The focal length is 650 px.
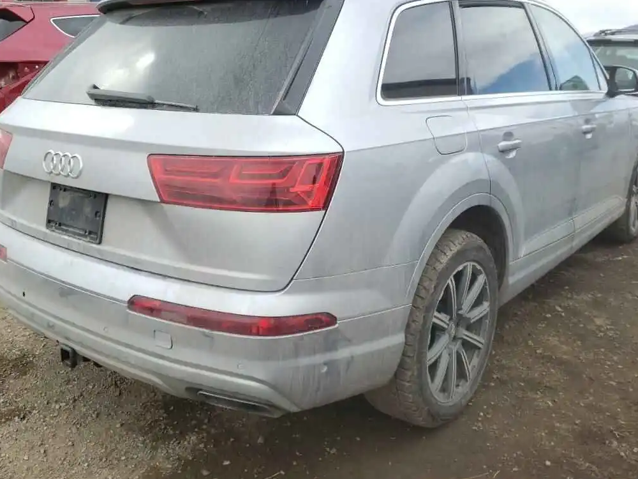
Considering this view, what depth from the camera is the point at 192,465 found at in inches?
96.8

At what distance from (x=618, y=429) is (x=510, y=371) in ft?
1.86

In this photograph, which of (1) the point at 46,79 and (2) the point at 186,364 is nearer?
(2) the point at 186,364

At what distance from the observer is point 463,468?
97.3 inches

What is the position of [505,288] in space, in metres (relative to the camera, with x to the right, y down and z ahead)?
(0.85, 0.22, 2.99)

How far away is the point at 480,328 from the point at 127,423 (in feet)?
5.01

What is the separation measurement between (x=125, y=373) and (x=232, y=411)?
731 mm

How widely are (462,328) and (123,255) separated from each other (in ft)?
4.55

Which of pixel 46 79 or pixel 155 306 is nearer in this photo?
pixel 155 306

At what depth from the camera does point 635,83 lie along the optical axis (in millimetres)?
4299

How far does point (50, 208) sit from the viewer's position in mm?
2270

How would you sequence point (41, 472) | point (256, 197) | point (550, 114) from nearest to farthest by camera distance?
point (256, 197), point (41, 472), point (550, 114)

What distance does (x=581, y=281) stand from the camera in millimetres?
4276

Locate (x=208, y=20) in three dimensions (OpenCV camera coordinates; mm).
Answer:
(-388, -769, 2266)

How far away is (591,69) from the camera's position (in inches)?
156

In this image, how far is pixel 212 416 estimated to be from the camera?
2757mm

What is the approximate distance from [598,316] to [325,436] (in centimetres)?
196

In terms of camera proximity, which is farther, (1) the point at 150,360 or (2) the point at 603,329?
(2) the point at 603,329

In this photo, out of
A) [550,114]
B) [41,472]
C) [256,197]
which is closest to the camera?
[256,197]

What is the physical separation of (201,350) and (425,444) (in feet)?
3.70

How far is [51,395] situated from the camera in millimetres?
2899

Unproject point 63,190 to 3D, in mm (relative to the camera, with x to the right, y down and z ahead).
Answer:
(-872, -167, 2218)

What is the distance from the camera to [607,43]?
28.5 feet
